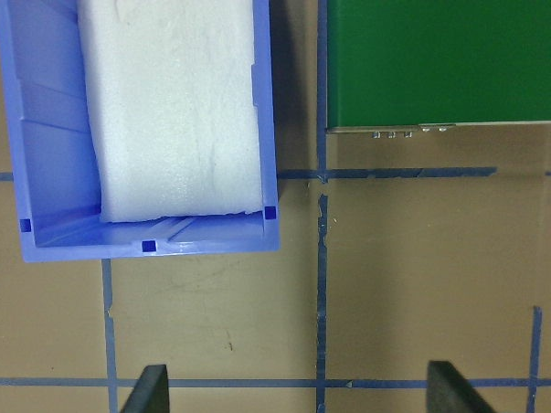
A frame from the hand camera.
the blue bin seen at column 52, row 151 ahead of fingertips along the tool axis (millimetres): 206
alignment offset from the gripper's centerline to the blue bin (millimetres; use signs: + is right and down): (-189, -93)
